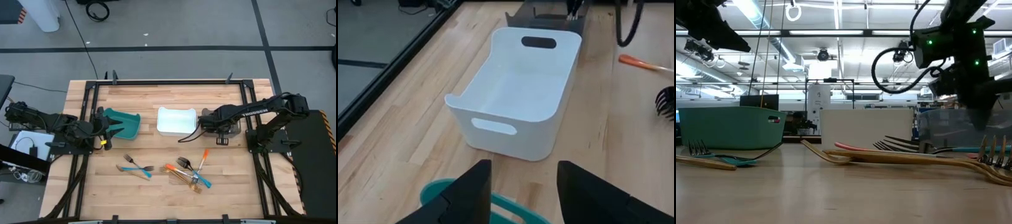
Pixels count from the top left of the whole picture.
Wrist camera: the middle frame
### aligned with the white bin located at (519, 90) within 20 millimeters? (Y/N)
N

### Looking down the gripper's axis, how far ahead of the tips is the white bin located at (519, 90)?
14.0 inches

